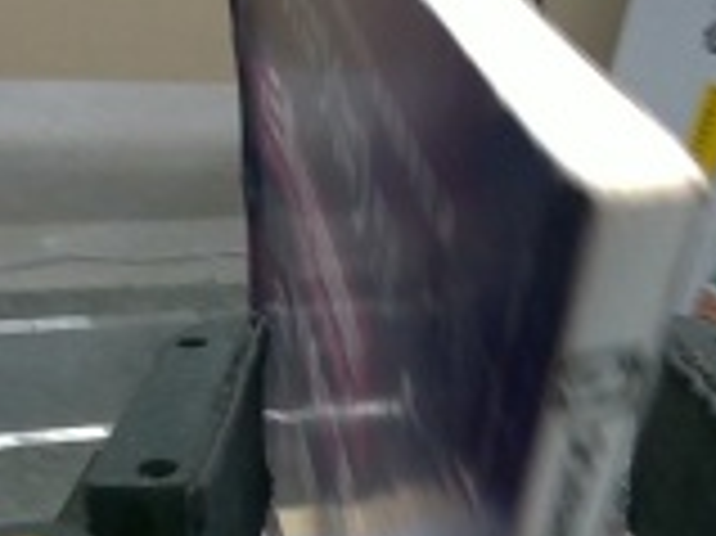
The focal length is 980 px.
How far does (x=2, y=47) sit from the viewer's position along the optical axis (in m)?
1.38

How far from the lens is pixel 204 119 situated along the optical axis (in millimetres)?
2183

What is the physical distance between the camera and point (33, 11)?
53.63 inches

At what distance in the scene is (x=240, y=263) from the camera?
173.6cm

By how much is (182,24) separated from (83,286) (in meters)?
0.45

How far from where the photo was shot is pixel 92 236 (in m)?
1.72

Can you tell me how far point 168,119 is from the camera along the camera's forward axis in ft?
7.06

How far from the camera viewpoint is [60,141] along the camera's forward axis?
1974 mm

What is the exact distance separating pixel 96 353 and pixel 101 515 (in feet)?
0.65

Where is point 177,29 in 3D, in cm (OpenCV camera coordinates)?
(-26.3, -34.7, 144.6)

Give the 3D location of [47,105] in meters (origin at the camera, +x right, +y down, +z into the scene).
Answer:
(-0.661, -0.343, 2.099)

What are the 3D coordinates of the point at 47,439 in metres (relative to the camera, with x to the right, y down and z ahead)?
(-0.085, 0.047, 0.266)

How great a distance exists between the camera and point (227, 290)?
5.432ft

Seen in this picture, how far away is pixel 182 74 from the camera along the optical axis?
149.2 centimetres
